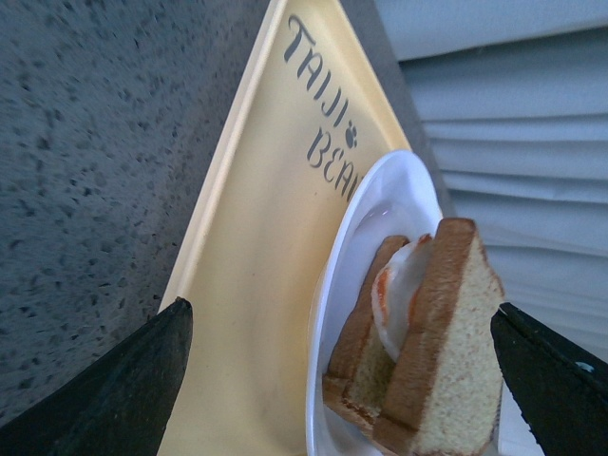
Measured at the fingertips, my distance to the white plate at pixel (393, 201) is 0.15 metres.
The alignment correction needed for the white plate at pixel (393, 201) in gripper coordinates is 0.05 metres to the right and 0.03 metres down.
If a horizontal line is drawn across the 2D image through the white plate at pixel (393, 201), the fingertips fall below it.
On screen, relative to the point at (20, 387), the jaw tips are higher.
